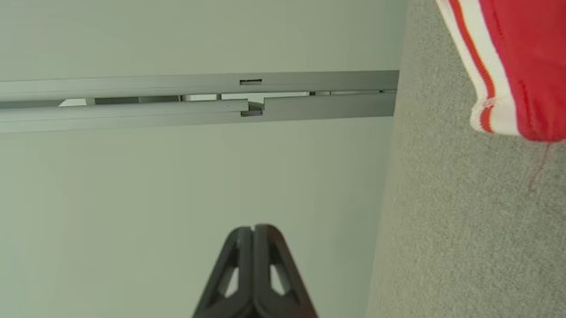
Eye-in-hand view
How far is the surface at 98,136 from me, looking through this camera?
19.5in.

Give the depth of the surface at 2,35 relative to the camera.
17.5in.

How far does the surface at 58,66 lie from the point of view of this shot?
18.2in.

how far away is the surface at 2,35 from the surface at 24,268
11.5in.

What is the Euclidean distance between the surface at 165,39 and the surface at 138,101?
2.9in.

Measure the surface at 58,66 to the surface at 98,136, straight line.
3.3in.

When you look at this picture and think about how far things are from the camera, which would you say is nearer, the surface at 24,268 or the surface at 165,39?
The surface at 165,39.

